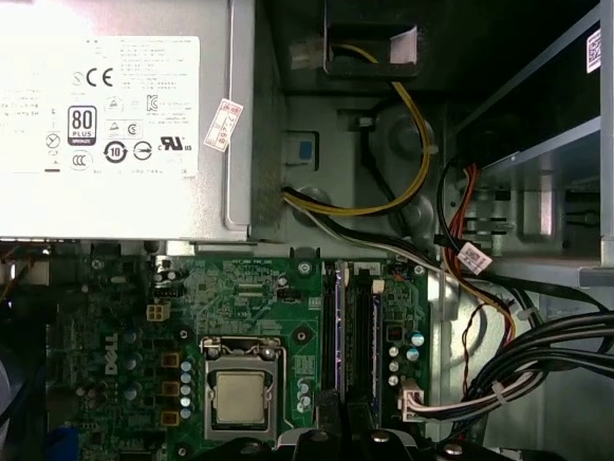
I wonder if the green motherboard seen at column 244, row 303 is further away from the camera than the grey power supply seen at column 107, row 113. yep
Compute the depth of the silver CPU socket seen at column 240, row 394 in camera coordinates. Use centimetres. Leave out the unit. 25.7
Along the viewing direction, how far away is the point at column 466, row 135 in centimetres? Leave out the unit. 25.3
